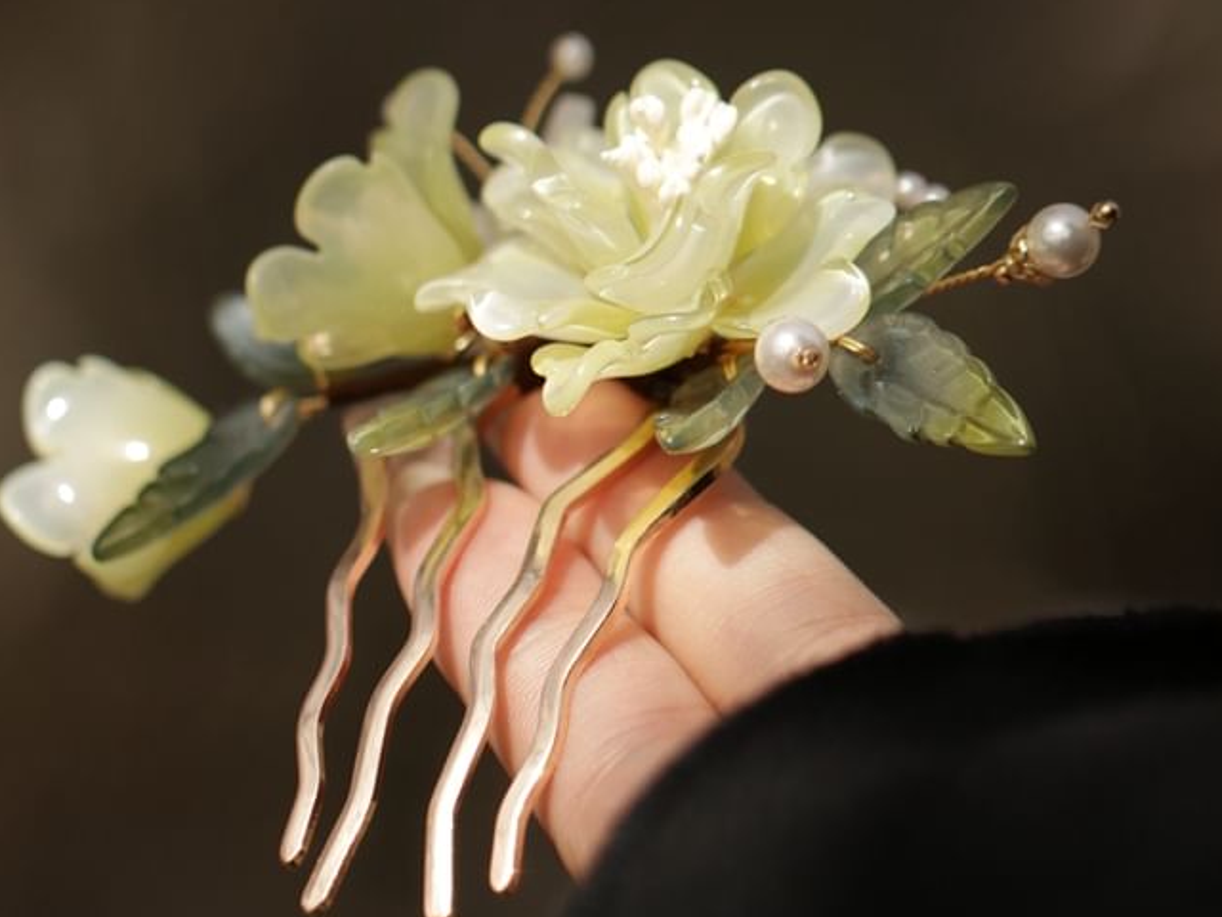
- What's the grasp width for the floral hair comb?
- It's about 3.7 inches across.
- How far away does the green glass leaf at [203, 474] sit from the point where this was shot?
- Close to 9.8 inches.
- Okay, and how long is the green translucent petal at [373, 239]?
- Roughly 1.1 inches.
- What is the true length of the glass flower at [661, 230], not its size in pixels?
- Probably 1.5 inches.
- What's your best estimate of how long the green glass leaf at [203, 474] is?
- Roughly 0.9 inches at its longest.
